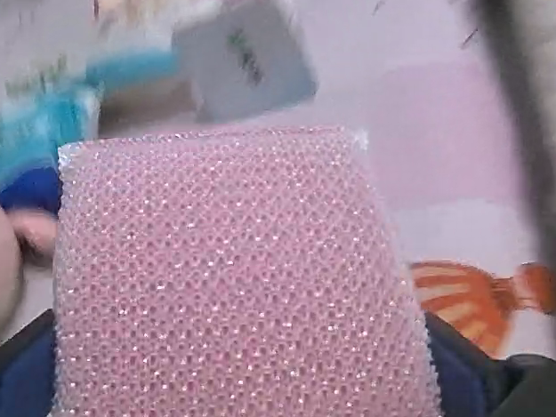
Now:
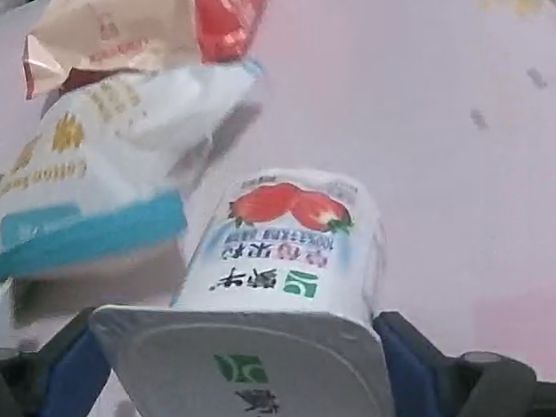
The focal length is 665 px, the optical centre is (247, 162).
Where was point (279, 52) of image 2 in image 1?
out of view
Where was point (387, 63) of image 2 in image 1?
out of view
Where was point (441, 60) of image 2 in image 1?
out of view
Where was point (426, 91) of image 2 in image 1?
out of view
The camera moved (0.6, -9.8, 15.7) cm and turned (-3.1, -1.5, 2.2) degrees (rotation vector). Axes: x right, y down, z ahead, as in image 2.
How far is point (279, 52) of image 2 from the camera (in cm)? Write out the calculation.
Match in image 1: out of view, so can't triangulate
Estimated depth ≈ 26.4 cm
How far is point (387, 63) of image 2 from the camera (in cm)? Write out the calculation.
Match in image 1: out of view, so can't triangulate
Estimated depth ≈ 22.8 cm
